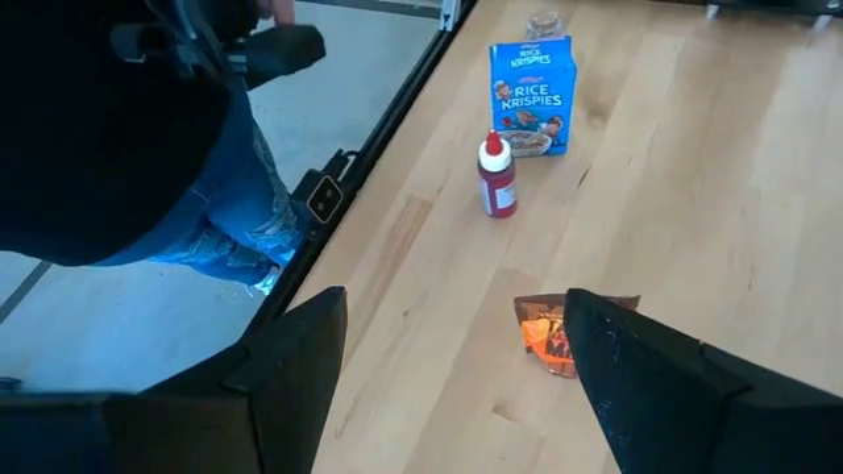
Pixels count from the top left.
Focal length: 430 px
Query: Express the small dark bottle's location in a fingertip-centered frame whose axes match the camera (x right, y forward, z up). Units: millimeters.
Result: (57, 268, 79)
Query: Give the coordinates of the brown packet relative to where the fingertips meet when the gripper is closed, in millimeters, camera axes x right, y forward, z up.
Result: (73, 187, -33)
